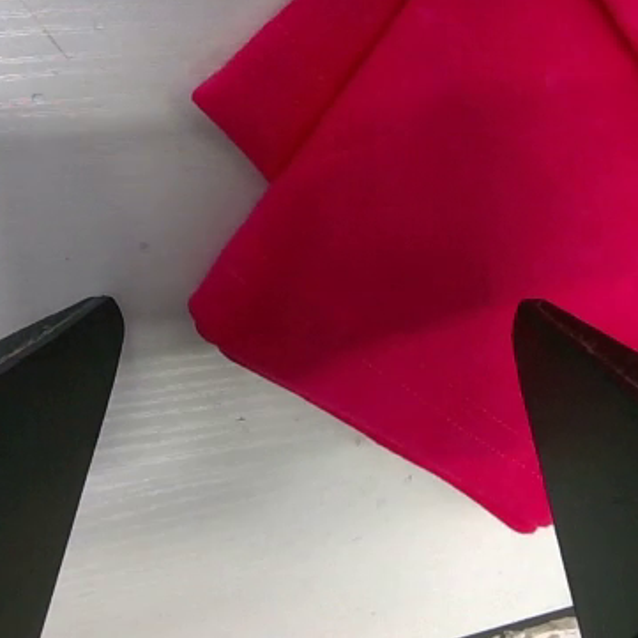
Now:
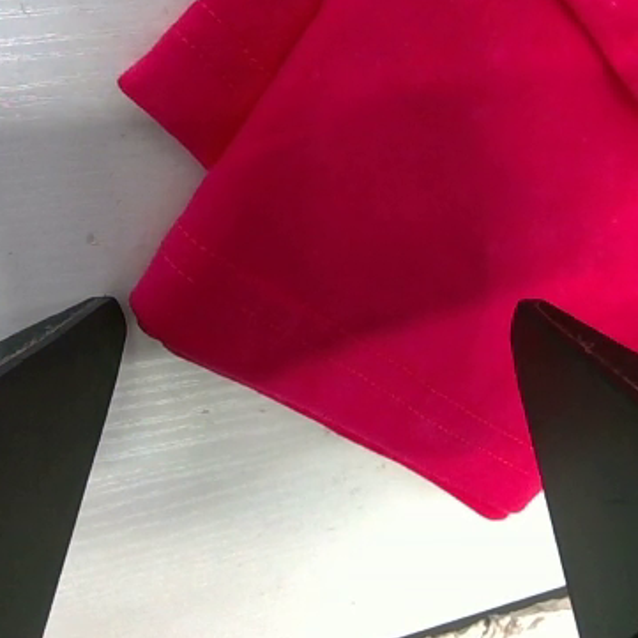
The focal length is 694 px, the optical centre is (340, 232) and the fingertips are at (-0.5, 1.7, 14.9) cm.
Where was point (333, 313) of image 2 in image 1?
[375, 322]
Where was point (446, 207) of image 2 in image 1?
[490, 221]
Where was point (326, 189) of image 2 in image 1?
[381, 202]
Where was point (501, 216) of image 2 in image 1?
[542, 231]
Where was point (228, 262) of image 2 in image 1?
[283, 271]
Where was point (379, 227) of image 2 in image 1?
[426, 238]
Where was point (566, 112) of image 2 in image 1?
[615, 137]
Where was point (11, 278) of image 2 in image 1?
[63, 282]
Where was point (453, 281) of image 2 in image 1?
[490, 293]
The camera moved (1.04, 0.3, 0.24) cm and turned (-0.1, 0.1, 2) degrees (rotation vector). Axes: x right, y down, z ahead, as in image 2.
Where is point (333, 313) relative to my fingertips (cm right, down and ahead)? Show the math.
In image 1: (375, 322)
Lens distortion: small
With the camera's turn undone = (375, 322) rotated by (0.1, -0.1, -2) degrees = (377, 320)
Parallax in x = 377 − 333 = 44 px
Pixels from centre = 377 − 340 = 37 px
Depth = (focal length × move right − pixels from centre × move ahead) ÷ parallax = (694 × 1.04 − 37 × 0.24) ÷ 44 = (721.76 − 8.88) ÷ 44 = 712.88 ÷ 44 = 16.2 cm
Right of the camera = (x − centre x) × depth ÷ focal length = (333 − 340) × 16.2 ÷ 694 = -0.2 cm
Down from the camera = (y − centre y) × depth ÷ focal length = (313 − 232) × 16.2 ÷ 694 = 1.9 cm
Offset = (right, down, depth) − fingertips = (-0.2, 1.9, 16.2) − (-0.5, 1.7, 14.9) = (0.3, 0.2, 1.3) cm
Would the fingertips close on that exact spot? maybe
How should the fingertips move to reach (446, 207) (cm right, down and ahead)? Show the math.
In image 1: (490, 221)
Lens distortion: small
With the camera's turn undone = (490, 221) rotated by (0.1, -0.1, -2) degrees = (488, 215)
Parallax in x = 488 − 446 = 42 px
Pixels from centre = 488 − 340 = 148 px
Depth = (focal length × move right − pixels from centre × move ahead) ÷ parallax = (694 × 1.04 − 148 × 0.24) ÷ 42 = (721.76 − 35.52) ÷ 42 = 686.24 ÷ 42 = 16.3 cm
Right of the camera = (x − centre x) × depth ÷ focal length = (446 − 340) × 16.3 ÷ 694 = 2.5 cm
Down from the camera = (y − centre y) × depth ÷ focal length = (207 − 232) × 16.3 ÷ 694 = -0.6 cm
Offset = (right, down, depth) − fingertips = (2.5, -0.6, 16.3) − (-0.5, 1.7, 14.9) = (3.0, -2.3, 1.4) cm
Would the fingertips close on that exact spot? no
